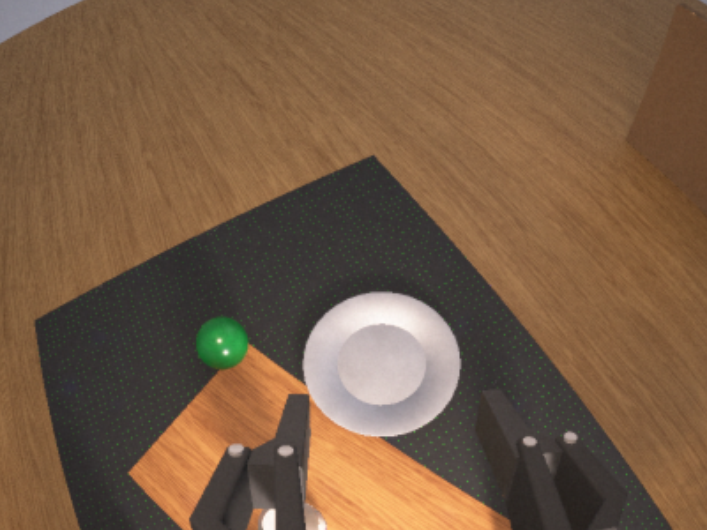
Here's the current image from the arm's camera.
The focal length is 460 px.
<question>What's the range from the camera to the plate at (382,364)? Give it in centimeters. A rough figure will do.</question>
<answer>About 57 cm.</answer>
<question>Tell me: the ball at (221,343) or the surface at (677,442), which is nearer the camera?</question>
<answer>The ball at (221,343).</answer>
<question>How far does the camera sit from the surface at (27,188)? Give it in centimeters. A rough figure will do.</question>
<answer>About 176 cm.</answer>
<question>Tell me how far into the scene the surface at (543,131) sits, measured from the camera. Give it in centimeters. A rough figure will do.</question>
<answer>About 176 cm.</answer>
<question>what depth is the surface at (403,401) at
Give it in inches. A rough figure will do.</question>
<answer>About 21 in.</answer>
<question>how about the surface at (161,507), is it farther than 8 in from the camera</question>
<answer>Yep.</answer>
